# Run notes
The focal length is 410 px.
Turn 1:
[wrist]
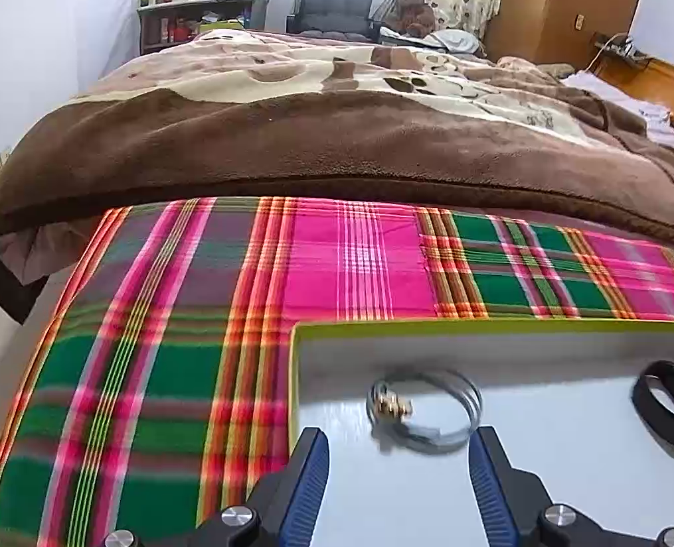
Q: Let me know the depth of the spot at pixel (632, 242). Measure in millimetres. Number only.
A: 353
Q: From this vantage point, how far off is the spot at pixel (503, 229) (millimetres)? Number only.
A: 326
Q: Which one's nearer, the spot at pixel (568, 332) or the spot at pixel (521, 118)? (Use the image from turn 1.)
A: spot at pixel (568, 332)
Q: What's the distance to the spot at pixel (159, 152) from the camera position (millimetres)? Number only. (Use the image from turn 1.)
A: 548
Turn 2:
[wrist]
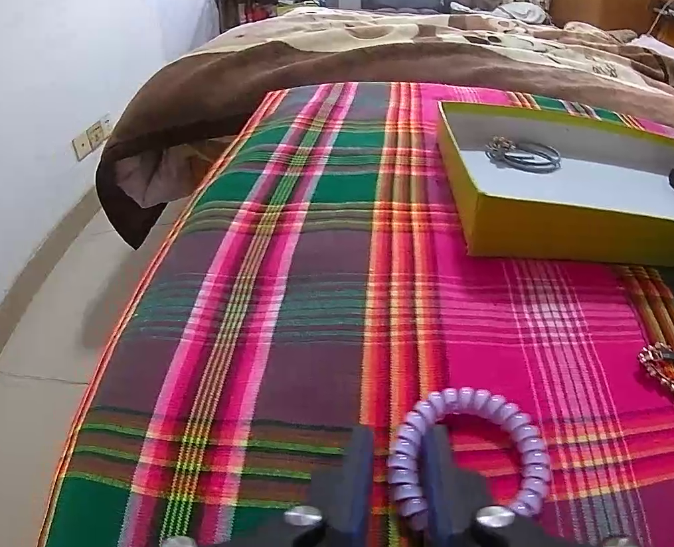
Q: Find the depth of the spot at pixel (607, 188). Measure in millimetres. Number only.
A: 238
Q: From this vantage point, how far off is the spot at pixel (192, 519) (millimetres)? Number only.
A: 104
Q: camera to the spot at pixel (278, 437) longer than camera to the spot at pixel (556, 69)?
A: no
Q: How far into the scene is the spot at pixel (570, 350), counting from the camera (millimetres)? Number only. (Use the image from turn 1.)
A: 203
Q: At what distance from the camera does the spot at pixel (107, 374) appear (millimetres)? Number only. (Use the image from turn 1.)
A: 185
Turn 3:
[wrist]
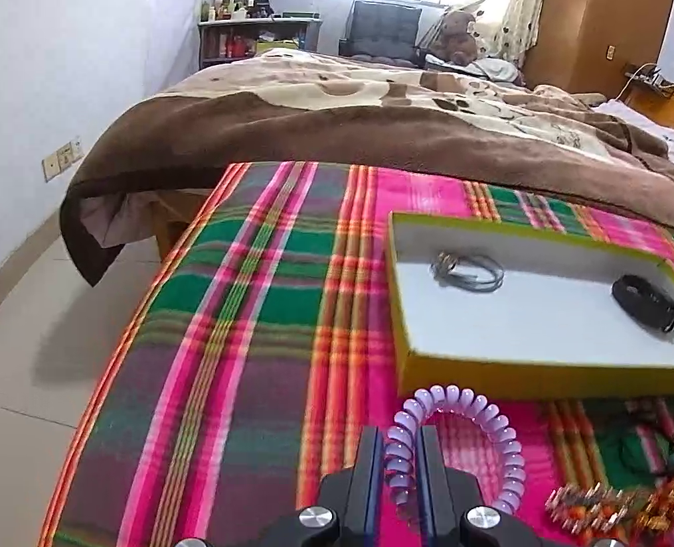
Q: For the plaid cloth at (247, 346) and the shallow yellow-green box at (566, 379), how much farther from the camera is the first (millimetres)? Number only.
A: 38
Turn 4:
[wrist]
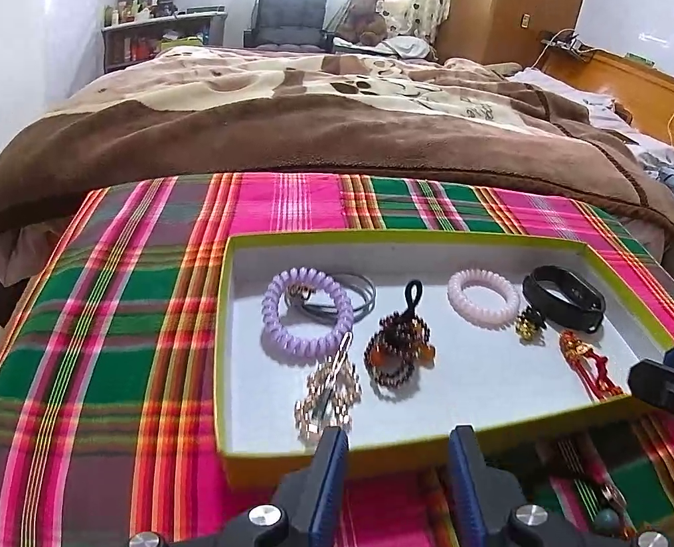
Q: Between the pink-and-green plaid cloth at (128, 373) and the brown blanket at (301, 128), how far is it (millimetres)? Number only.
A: 614
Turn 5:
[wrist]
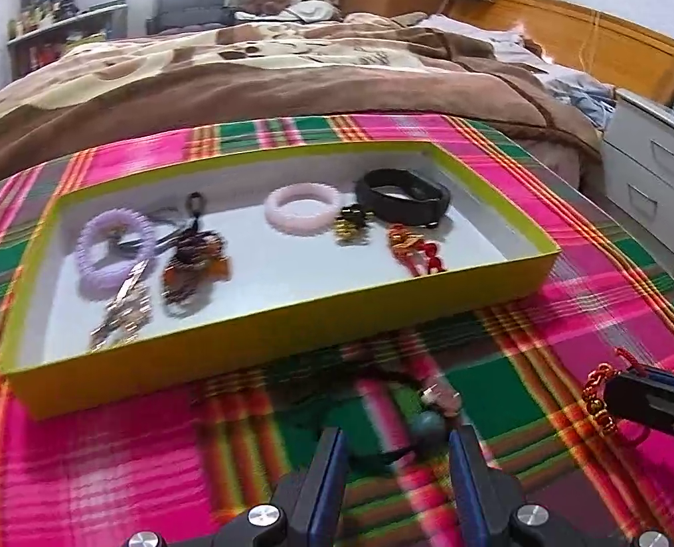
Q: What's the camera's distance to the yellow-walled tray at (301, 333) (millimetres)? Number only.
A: 166
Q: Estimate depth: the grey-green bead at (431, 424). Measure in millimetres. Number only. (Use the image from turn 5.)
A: 143
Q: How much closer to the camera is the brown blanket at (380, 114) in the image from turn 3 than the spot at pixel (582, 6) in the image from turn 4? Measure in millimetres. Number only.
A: 884
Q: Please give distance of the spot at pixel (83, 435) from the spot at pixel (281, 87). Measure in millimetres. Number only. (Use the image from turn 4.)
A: 948
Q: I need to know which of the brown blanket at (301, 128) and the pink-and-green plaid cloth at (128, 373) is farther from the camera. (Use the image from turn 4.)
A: brown blanket
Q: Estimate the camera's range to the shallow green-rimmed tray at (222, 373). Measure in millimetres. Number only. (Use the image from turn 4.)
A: 172
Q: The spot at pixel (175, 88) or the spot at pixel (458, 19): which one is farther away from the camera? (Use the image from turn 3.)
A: spot at pixel (458, 19)
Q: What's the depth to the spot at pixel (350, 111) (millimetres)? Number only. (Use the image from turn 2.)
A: 358
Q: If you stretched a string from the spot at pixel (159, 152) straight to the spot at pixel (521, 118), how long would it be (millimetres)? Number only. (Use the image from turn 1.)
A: 837
